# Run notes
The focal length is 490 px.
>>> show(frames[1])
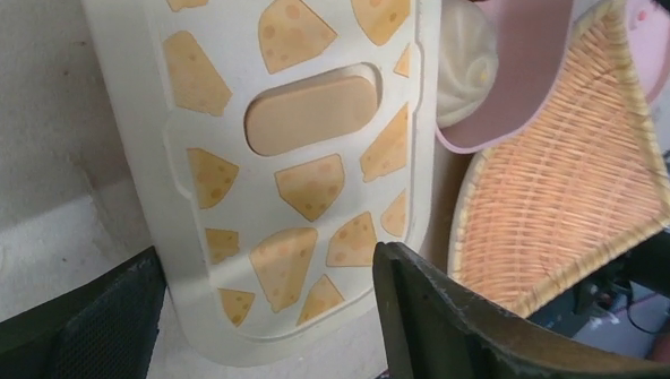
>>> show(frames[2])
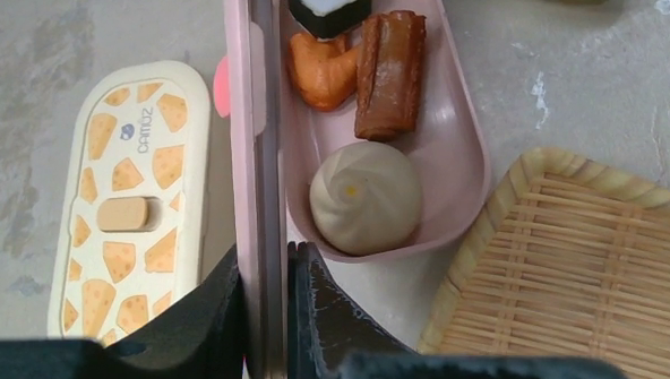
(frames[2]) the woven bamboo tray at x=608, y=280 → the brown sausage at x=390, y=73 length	13.9 cm.
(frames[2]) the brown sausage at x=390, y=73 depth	25.8 cm.
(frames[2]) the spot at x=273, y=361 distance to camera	11.0 cm.
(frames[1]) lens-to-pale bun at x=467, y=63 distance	20.0 cm.
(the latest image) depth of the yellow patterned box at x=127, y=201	26.8 cm.
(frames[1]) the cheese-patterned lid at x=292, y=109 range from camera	13.5 cm.
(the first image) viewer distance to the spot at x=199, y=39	11.2 cm.
